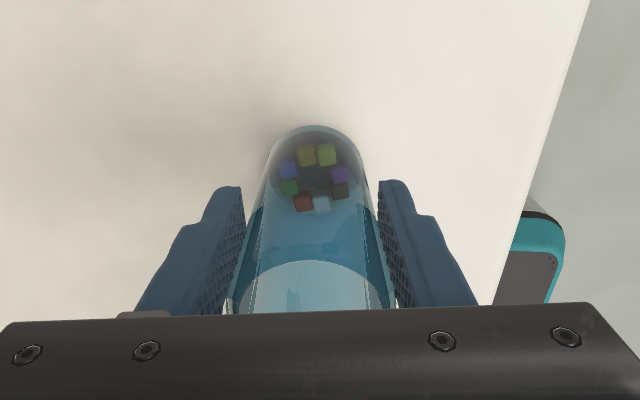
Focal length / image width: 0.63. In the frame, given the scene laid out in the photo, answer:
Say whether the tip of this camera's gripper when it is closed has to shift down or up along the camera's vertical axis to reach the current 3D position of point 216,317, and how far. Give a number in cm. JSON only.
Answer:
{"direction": "down", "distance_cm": 2.0}

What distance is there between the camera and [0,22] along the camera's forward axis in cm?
19.8

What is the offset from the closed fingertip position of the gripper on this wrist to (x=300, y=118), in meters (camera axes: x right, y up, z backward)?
(-0.007, 0.046, -0.056)

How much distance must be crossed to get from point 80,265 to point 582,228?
1.376 meters

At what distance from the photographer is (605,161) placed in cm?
114.6

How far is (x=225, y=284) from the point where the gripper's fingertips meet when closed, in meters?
0.051

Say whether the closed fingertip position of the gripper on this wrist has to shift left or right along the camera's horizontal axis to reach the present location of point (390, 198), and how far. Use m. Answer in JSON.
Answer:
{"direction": "right", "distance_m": 0.029}

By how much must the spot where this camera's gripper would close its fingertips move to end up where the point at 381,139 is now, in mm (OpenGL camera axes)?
(38, 36, -62)

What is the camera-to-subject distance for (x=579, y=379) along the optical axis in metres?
0.061

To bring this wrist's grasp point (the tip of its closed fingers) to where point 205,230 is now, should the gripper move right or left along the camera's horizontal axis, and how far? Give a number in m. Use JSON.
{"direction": "left", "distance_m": 0.032}

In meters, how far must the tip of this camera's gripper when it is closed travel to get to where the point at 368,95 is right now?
0.082

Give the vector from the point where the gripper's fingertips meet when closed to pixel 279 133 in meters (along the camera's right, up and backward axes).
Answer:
(-0.019, 0.039, -0.060)

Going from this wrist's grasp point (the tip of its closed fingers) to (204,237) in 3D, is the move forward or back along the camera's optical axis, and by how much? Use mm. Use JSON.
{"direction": "back", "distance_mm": 39}

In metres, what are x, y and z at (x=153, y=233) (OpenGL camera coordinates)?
(-0.104, -0.021, -0.254)

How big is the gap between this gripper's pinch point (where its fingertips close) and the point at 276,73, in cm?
8.3

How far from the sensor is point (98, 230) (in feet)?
0.829

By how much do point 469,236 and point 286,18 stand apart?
16.7cm

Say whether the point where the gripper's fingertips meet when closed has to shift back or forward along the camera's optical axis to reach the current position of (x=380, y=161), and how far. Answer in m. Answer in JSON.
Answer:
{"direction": "forward", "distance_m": 0.068}

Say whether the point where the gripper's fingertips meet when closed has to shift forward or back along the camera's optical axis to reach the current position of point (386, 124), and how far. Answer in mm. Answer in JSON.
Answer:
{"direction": "forward", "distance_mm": 58}

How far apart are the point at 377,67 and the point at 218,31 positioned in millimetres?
81
